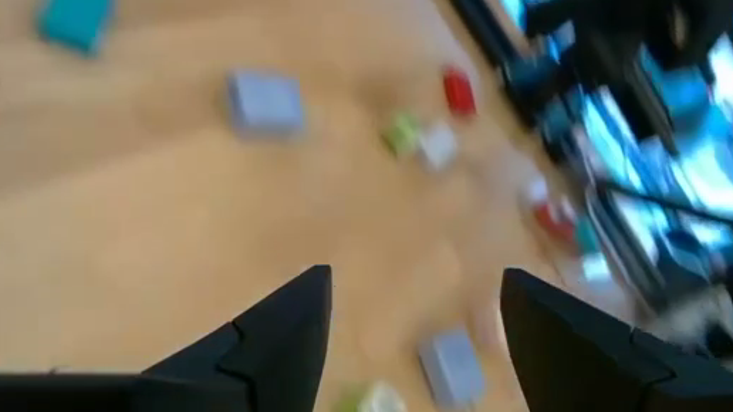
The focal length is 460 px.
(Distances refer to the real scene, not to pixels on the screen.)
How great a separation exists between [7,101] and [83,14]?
0.081 metres

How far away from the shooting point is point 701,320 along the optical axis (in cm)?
61.4

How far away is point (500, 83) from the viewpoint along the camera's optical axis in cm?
69.4

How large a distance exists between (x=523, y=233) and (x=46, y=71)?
0.510 metres

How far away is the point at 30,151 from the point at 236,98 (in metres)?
0.143

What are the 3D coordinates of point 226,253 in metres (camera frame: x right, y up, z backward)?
(-0.102, -0.035, -0.337)

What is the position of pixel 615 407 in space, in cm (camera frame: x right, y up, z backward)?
(3.4, -2.8, -6.2)

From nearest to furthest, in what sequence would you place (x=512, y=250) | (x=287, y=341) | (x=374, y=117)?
(x=287, y=341) → (x=374, y=117) → (x=512, y=250)

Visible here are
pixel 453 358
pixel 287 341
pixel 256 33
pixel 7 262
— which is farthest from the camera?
pixel 256 33

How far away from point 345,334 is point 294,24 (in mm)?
312

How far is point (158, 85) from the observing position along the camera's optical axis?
355mm

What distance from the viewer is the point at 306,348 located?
0.268ft

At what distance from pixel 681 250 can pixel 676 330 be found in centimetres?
13.1

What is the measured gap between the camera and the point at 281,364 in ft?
0.228

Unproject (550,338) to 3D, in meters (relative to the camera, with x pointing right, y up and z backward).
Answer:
(0.032, -0.023, -0.080)

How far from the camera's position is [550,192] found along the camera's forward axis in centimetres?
66.1

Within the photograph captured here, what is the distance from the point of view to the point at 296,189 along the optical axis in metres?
0.396

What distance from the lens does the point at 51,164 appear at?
29.0 cm

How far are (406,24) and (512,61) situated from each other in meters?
0.193

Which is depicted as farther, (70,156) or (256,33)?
(256,33)

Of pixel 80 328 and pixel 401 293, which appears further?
pixel 401 293

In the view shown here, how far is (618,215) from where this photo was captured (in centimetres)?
70.5
